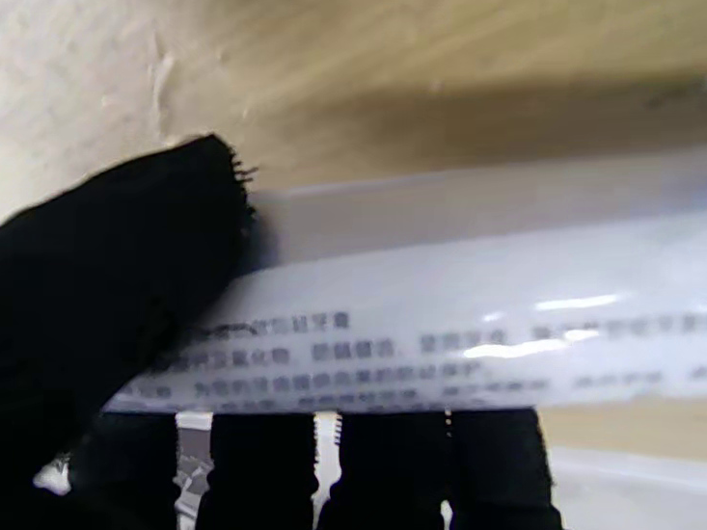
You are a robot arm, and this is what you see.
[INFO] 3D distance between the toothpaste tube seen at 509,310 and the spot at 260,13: 6.3 centimetres
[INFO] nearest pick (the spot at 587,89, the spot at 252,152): the spot at 587,89
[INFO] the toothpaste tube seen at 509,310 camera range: 8.8 centimetres
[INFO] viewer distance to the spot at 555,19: 8.5 centimetres
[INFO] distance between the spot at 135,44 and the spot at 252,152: 3.8 centimetres
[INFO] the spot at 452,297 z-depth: 8.7 centimetres
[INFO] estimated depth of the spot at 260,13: 8.7 centimetres
